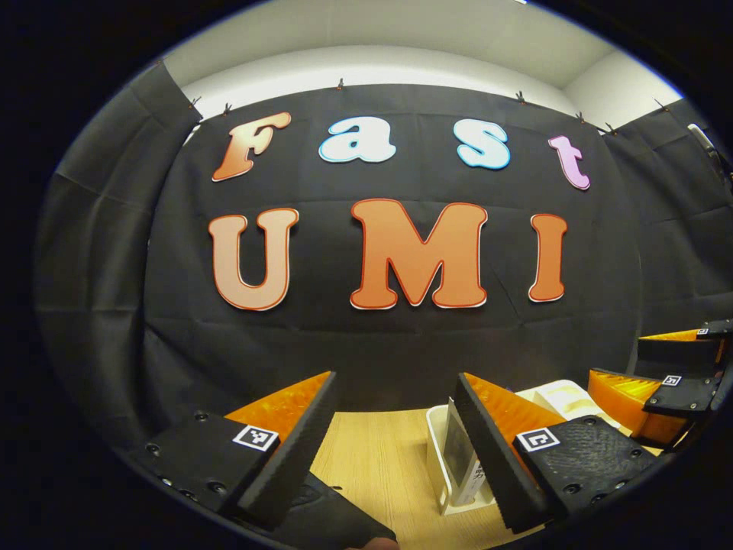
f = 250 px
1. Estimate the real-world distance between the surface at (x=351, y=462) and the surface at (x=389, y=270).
Best guess: 22.6 in.
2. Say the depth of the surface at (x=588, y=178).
About 22.6 in.
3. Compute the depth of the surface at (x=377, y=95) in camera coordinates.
The camera is 24.1 in from the surface at (x=377, y=95).
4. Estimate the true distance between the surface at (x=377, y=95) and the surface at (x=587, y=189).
Close to 33.9 in.
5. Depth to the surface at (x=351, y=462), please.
Maybe 16.6 in.
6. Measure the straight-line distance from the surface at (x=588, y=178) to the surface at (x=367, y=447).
Around 50.1 in.
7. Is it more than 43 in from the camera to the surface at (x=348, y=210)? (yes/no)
no
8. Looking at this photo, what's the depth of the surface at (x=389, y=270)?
The surface at (x=389, y=270) sits about 25.0 in away.
